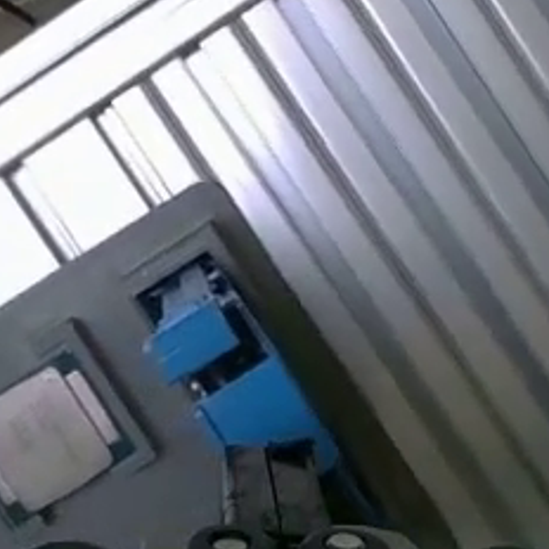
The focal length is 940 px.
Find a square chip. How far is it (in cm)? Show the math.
Position in the image: (41, 441)
Opposite edges: (10, 386), (72, 490)
Span in the image = √((72 - 10)² + (490 - 386)²) = 121 px
Physical span ≈ 4.3 cm
Depth = focal length · physical span / span in the image = 940 · 4.3 / 121 = 33.4 cm
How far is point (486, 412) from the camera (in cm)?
34.8
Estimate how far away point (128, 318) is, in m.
0.338
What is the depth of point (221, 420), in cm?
19.2
